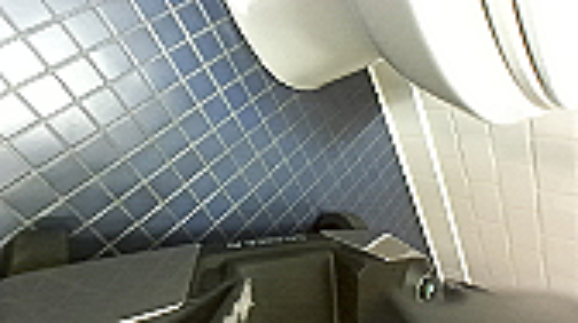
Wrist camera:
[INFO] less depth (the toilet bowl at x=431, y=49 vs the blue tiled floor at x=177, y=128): toilet bowl
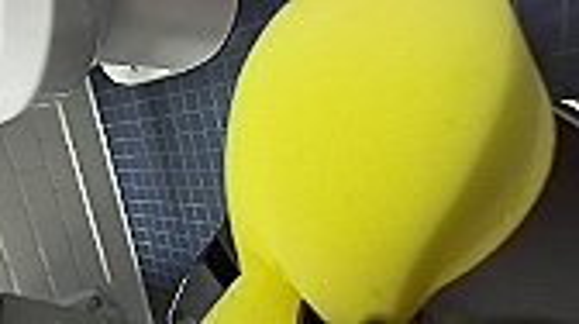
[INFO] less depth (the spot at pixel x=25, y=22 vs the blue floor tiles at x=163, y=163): spot at pixel x=25, y=22
